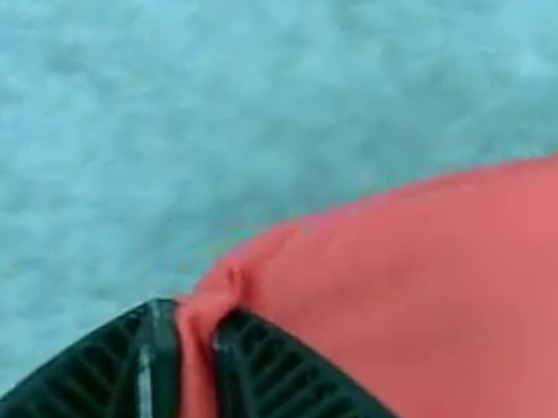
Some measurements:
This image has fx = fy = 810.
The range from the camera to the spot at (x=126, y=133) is 20.9 cm.
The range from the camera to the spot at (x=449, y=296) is 15.2 cm.
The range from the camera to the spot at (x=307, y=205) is 23.0 cm.
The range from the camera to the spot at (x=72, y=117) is 20.3 cm.
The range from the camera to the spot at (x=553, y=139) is 26.8 cm.
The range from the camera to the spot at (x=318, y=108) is 23.3 cm.
